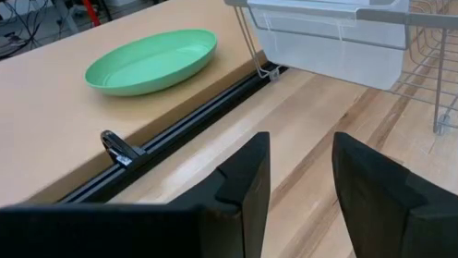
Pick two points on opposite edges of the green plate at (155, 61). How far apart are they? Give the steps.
Real size: about 25.3 cm
Edge pixels: (89, 84), (216, 42)
Size in the image = sqrt((216 - 89)^2 + (84 - 42)^2) = 134 px
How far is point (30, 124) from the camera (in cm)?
51.4
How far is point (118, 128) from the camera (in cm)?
44.8
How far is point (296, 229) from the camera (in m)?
0.256
